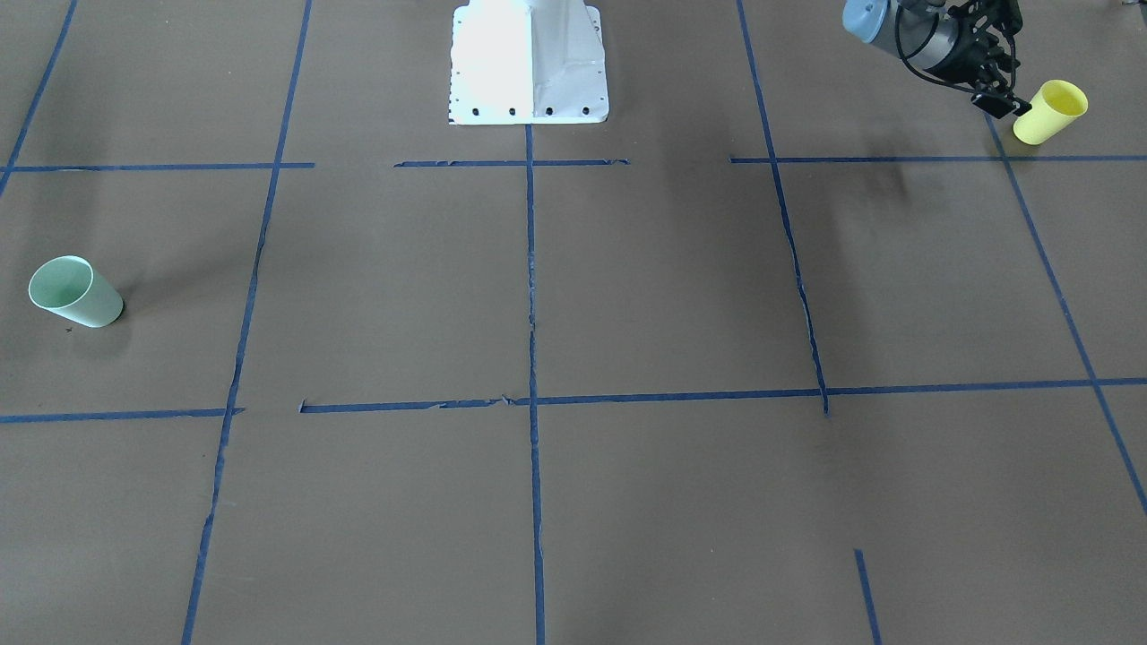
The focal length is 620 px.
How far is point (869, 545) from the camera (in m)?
0.78
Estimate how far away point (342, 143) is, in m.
1.00
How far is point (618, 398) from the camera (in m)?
0.84
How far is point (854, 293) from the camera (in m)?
0.92
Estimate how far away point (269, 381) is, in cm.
83.2
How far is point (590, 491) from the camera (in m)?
0.79
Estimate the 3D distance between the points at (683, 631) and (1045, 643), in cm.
44.0
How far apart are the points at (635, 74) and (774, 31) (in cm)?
28.9
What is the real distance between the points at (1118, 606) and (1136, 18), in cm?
111.0
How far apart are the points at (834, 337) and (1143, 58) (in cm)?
90.9
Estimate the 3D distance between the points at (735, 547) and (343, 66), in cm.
98.4
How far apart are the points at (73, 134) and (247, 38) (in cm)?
31.6
